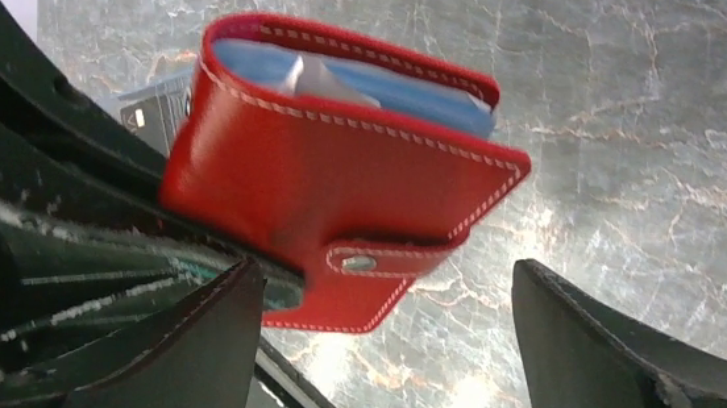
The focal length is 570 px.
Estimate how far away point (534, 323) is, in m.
0.125
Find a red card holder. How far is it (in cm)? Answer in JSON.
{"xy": [347, 184], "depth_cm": 12.9}
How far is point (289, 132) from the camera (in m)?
0.114
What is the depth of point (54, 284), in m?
0.136
